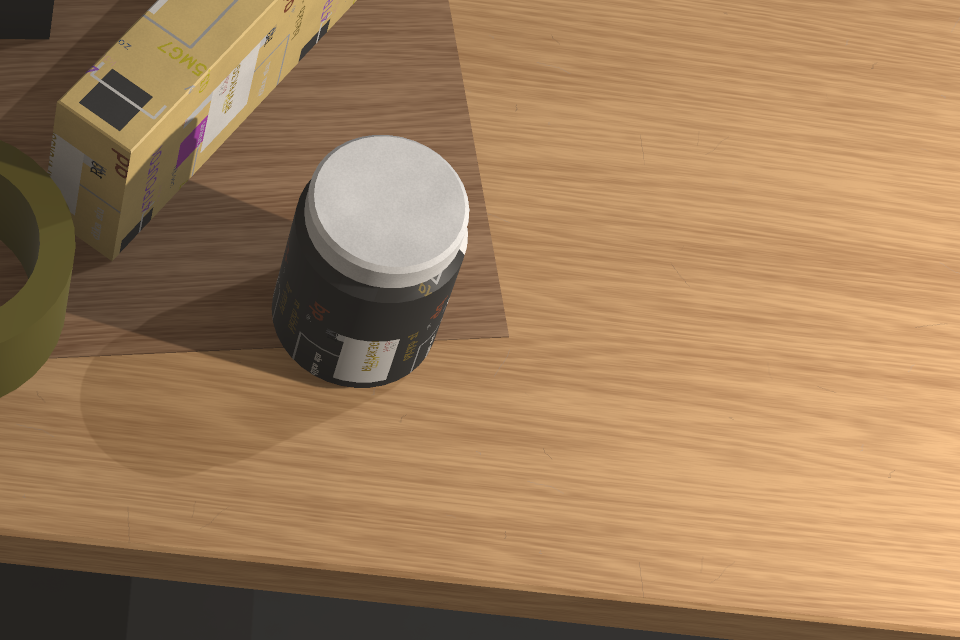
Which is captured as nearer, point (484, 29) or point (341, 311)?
point (341, 311)

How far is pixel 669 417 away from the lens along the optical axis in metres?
1.34

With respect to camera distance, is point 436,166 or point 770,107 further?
point 770,107

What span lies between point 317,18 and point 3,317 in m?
0.21

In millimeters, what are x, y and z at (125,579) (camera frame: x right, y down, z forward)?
(-242, 177, 2184)

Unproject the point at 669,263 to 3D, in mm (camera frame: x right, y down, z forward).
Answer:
(82, -24, 1381)

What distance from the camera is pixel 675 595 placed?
1.30 m

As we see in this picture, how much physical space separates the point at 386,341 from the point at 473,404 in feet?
0.21

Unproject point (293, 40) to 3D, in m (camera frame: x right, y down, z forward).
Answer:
(-0.080, -0.119, 1.365)

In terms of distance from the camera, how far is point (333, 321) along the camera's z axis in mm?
1273

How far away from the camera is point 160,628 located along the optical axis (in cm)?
217.1

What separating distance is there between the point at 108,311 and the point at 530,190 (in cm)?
19.6

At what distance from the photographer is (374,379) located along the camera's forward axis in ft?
4.30

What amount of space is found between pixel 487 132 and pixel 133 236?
0.551 ft

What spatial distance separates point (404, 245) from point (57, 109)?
150 mm

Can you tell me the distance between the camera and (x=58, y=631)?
84.87 inches

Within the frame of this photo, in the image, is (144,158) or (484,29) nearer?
(144,158)

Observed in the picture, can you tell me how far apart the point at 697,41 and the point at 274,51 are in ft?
0.68

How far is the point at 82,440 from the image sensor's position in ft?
4.22

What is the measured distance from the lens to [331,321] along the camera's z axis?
1.27m

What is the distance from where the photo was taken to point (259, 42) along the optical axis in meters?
1.32
